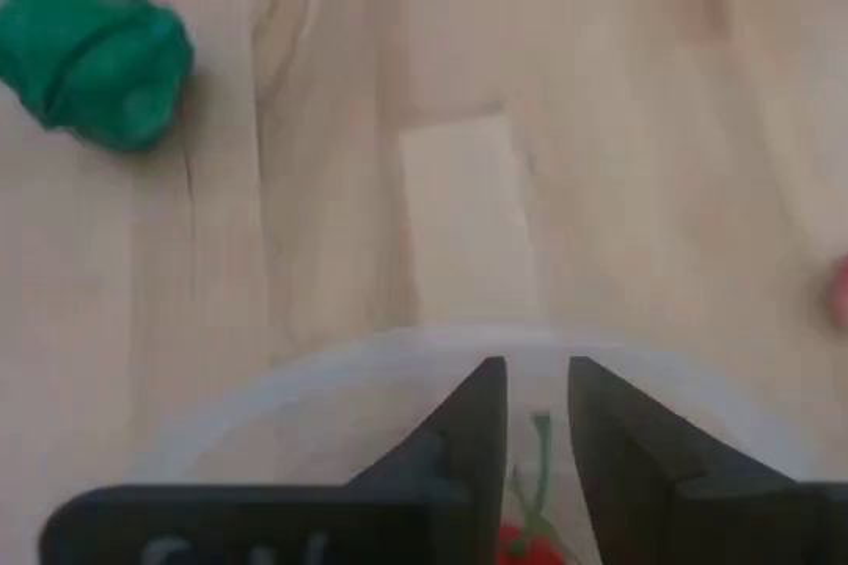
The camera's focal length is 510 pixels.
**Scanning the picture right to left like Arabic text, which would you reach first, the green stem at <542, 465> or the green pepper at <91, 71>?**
the green stem

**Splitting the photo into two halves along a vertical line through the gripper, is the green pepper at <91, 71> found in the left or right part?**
left

